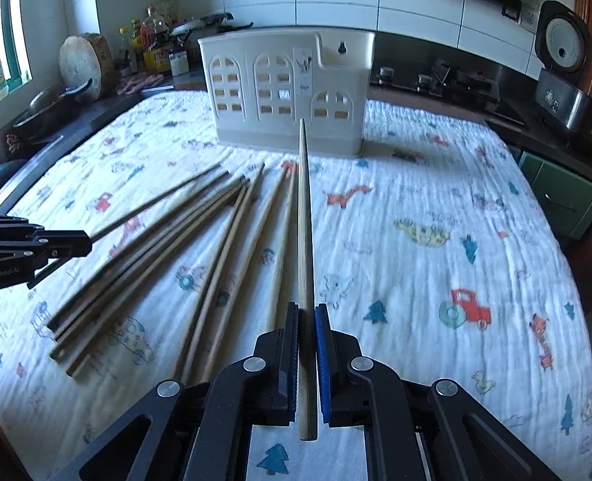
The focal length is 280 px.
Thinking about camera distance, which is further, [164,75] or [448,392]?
[164,75]

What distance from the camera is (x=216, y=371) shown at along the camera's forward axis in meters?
0.145

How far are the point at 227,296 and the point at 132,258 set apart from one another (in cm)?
9.8

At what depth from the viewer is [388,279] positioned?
0.187 metres

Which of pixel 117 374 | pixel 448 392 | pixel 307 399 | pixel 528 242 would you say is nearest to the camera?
pixel 448 392

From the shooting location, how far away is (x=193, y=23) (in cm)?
76.7

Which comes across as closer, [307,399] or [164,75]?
[307,399]

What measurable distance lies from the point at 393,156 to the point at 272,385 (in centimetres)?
30.1

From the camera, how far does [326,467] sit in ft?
0.350

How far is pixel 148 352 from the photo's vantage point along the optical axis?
0.151 meters

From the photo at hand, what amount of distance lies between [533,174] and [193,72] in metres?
1.063

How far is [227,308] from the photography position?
0.556 feet

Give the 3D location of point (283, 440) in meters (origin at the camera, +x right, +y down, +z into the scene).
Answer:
(-0.007, 0.105, 0.118)

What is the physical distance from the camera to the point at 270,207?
0.234m

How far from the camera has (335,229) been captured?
221 mm

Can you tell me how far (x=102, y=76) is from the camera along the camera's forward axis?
62.3 centimetres

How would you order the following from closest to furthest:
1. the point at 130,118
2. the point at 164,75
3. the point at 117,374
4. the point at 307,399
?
the point at 307,399
the point at 117,374
the point at 130,118
the point at 164,75

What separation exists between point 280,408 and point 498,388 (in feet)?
0.515

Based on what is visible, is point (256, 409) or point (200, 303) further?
point (200, 303)

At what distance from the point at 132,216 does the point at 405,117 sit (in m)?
0.415

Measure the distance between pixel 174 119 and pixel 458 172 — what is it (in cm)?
45.3

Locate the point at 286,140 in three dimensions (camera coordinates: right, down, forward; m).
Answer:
(-0.011, -0.114, 0.303)

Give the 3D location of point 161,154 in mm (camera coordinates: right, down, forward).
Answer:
(-182, -117, 330)
